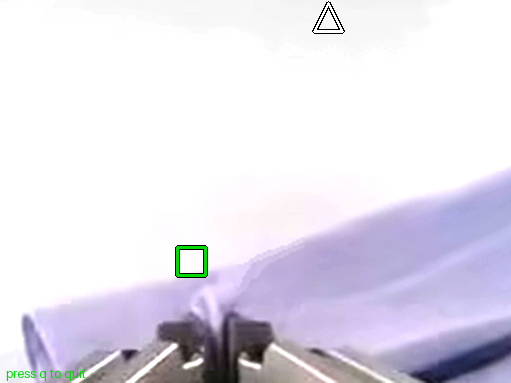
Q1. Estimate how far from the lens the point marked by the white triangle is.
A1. About 19.4 in.

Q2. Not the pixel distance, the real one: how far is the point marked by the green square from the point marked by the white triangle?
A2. About 10.2 in.

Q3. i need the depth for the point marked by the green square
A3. About 11.8 in.

